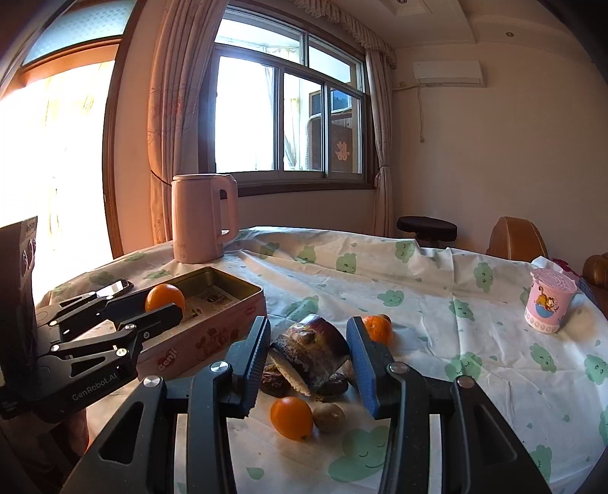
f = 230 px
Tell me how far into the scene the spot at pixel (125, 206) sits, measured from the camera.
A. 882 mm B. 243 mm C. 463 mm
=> A.
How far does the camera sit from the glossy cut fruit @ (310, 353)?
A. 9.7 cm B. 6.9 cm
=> A.
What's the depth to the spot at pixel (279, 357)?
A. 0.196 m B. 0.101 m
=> B.
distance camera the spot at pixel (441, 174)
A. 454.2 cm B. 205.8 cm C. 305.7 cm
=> B.
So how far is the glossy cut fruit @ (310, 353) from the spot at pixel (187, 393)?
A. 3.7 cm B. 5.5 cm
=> B.
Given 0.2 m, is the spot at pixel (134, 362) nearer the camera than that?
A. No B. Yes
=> B.
